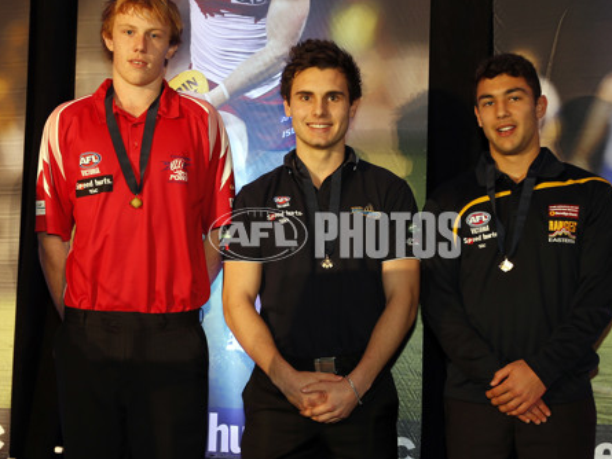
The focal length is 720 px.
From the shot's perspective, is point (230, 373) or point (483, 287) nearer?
point (483, 287)

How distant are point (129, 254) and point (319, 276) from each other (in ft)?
2.11

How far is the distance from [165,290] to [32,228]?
4.50 feet

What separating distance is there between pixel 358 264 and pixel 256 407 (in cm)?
55

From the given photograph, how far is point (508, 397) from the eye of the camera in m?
2.21

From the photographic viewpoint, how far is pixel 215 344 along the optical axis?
3.23 m

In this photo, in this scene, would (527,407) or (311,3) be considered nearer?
(527,407)

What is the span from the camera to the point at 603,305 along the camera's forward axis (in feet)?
7.47

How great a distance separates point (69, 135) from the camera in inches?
102

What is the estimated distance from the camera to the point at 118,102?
2601 mm

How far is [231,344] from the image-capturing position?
321 centimetres

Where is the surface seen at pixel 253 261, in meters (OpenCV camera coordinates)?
(-0.17, 0.10, 2.34)

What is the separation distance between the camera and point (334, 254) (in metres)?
2.31

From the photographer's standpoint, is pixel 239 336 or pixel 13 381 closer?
pixel 239 336

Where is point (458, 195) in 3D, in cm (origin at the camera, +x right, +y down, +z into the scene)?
(54, -12, 255)

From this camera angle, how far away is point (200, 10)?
10.9 feet

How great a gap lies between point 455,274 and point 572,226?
0.42 metres

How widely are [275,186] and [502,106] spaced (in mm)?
842

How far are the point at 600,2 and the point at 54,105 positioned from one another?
2.49 meters

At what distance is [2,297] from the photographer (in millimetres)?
3398

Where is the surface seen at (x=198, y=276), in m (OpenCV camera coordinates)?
(-0.36, 0.16, 2.48)
